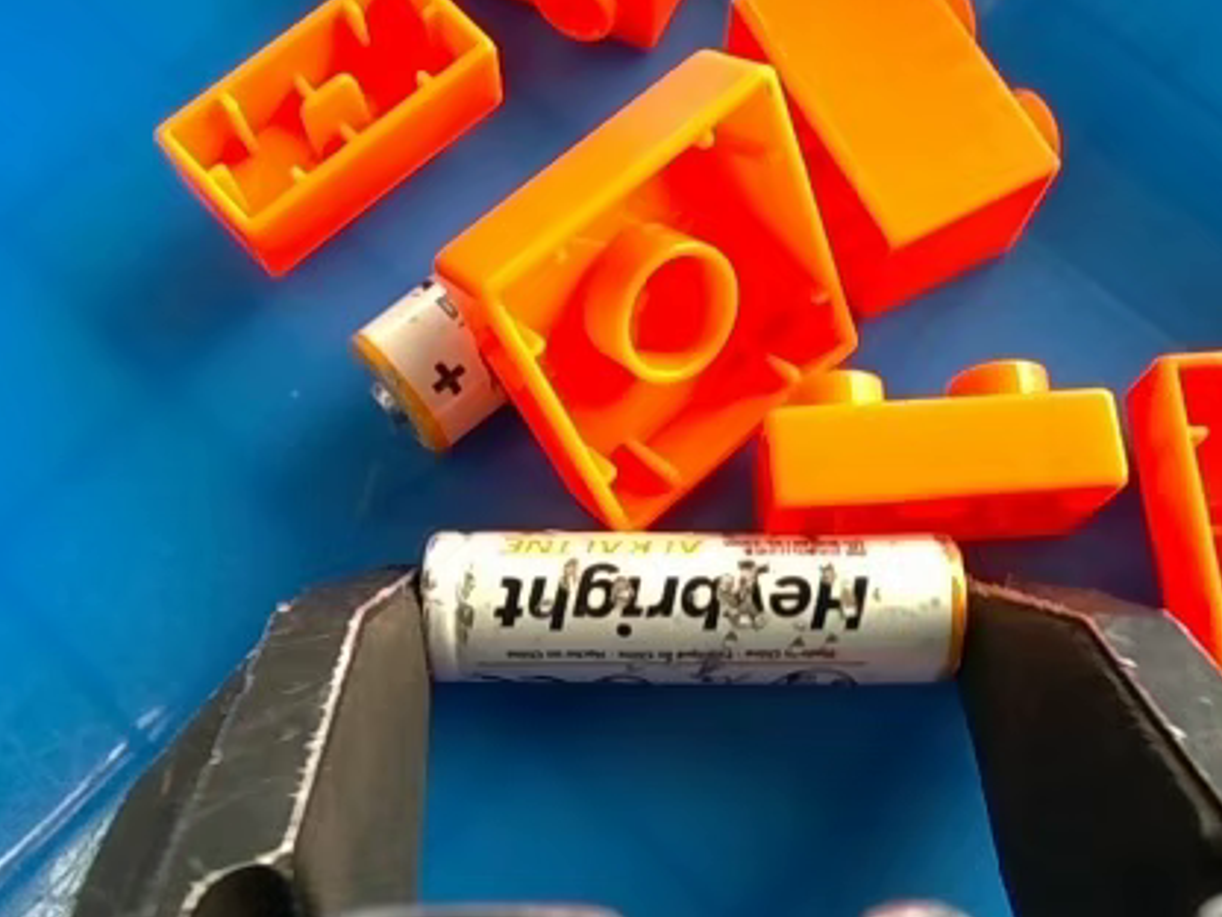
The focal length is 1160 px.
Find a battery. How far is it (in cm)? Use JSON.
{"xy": [644, 609], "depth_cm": 10.4}
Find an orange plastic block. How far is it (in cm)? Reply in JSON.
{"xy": [324, 119], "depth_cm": 12.1}
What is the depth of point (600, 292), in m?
0.105
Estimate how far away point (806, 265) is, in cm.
11.3
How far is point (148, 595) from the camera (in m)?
0.120
